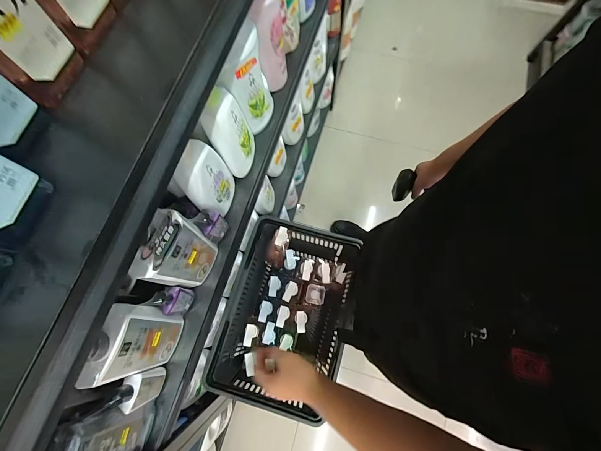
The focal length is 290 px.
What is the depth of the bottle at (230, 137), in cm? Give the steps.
Edge pixels: (209, 96), (249, 170)
True span ≈ 16.4 cm
Span in pixels = √((249 - 209)² + (170 - 96)²) = 84 px
Distance from the camera = focal length × true span / span in pixels = 290 × 16.4 / 84 = 56.6 cm
